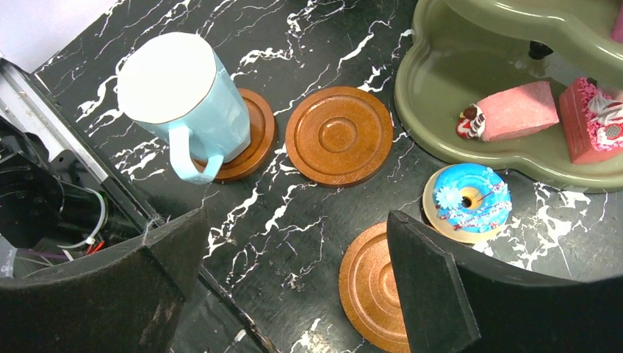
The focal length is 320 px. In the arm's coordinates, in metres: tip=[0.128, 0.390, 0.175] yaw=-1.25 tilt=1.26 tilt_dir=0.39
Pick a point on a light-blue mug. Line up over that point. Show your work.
Light-blue mug: pixel (178, 95)
Where the gripper would land: (336, 260)
Offset right in the image: about -0.098 m
Offset up in the image: about 0.106 m
Image right, in the arm's axes = (cos(yaw), sin(yaw)) = (cos(-1.25), sin(-1.25)) = (0.315, -0.949)
Image up, in the arm's axes = (-sin(yaw), cos(yaw)) = (0.949, 0.315)
Move = offset right * image right + offset up * image up = -0.098 * (0.315, -0.949) + 0.106 * (0.949, 0.315) = (0.070, 0.126) m
New position = tip + move = (0.128, 0.390) + (0.070, 0.126) = (0.198, 0.516) m
Distance to move = sqrt(0.070^2 + 0.126^2) = 0.144 m
Lined up before the move (within 0.02 m)? 0.144 >= 0.02, so no
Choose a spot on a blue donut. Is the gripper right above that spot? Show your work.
Blue donut: pixel (468, 180)
Where the gripper would land: (336, 260)
Offset right in the image: about 0.117 m
Offset up in the image: about 0.058 m
Image right, in the arm's axes = (cos(yaw), sin(yaw)) = (cos(-1.25), sin(-1.25)) = (0.315, -0.949)
Image up, in the arm's axes = (-sin(yaw), cos(yaw)) = (0.949, 0.315)
Move = offset right * image right + offset up * image up = 0.117 * (0.315, -0.949) + 0.058 * (0.949, 0.315) = (0.092, -0.093) m
New position = tip + move = (0.128, 0.390) + (0.092, -0.093) = (0.220, 0.297) m
Distance to move = sqrt(0.092^2 + (-0.093)^2) = 0.131 m
Lined up (within 0.02 m)? 0.131 >= 0.02, so no
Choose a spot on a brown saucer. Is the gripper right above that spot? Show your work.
Brown saucer: pixel (340, 128)
Where the gripper would land: (336, 260)
Offset right in the image: about 0.010 m
Offset up in the image: about 0.132 m
Image right, in the arm's axes = (cos(yaw), sin(yaw)) = (cos(-1.25), sin(-1.25)) = (0.315, -0.949)
Image up, in the arm's axes = (-sin(yaw), cos(yaw)) = (0.949, 0.315)
Move = offset right * image right + offset up * image up = 0.010 * (0.315, -0.949) + 0.132 * (0.949, 0.315) = (0.128, 0.032) m
New position = tip + move = (0.128, 0.390) + (0.128, 0.032) = (0.256, 0.422) m
Distance to move = sqrt(0.128^2 + 0.032^2) = 0.132 m
Lined up (within 0.02 m)? 0.132 >= 0.02, so no
